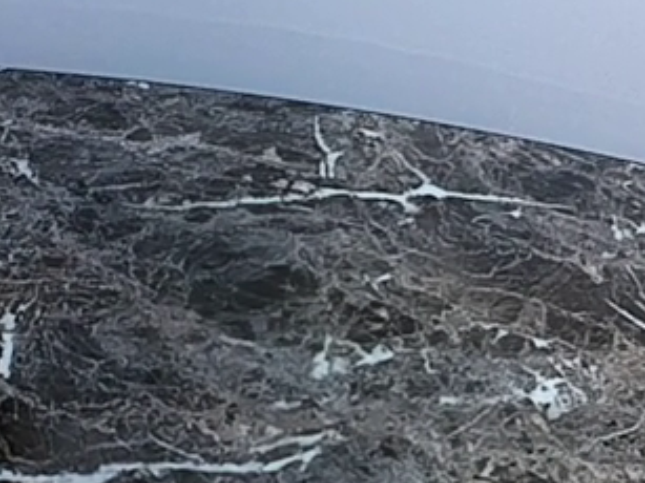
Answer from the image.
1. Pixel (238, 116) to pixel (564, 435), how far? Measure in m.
0.295
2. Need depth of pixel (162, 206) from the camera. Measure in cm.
40.3
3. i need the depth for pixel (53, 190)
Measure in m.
0.397
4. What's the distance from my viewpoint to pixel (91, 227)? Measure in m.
0.379
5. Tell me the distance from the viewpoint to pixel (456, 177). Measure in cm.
47.9
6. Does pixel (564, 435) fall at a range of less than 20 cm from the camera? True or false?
False
